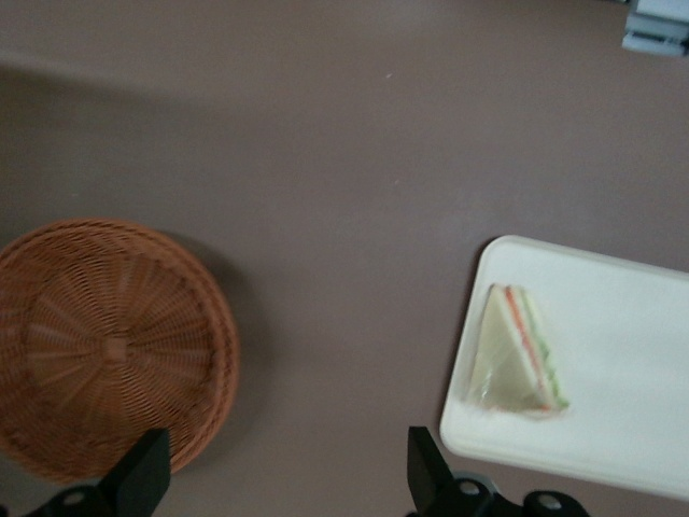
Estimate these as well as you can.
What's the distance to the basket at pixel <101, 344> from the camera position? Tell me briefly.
Around 471 mm.
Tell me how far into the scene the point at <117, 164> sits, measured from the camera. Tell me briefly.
That's 476 mm.
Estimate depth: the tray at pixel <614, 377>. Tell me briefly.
The tray at pixel <614, 377> sits about 497 mm away.
